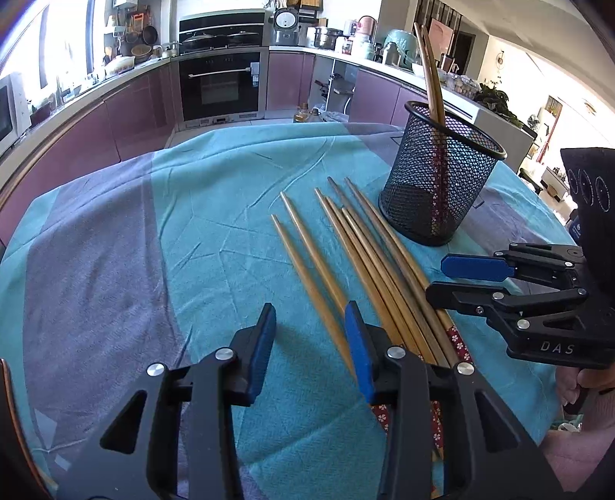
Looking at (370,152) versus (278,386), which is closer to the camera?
(278,386)

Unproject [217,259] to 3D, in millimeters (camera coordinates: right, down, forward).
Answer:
(-57, 7, 138)

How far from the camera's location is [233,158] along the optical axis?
7.89 inches

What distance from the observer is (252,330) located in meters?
0.091

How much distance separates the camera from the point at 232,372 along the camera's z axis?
68mm

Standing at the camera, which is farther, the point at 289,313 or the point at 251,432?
the point at 289,313

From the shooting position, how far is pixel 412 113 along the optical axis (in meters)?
0.121

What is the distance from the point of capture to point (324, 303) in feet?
0.419

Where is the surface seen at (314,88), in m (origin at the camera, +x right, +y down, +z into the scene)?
(0.047, -1.326, 1.646)

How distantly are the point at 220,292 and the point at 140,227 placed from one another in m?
0.088

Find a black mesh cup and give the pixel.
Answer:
(438, 181)

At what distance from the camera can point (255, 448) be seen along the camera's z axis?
0.074 meters

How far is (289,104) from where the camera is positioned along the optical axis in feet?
6.538

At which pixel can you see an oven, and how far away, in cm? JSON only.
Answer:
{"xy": [219, 85], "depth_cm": 162.2}

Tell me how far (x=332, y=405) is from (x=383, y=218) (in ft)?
0.447

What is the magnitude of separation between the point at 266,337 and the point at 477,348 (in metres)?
0.132

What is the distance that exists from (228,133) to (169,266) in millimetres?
176

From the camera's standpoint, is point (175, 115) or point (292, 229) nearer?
point (292, 229)

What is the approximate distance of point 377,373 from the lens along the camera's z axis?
0.067 meters
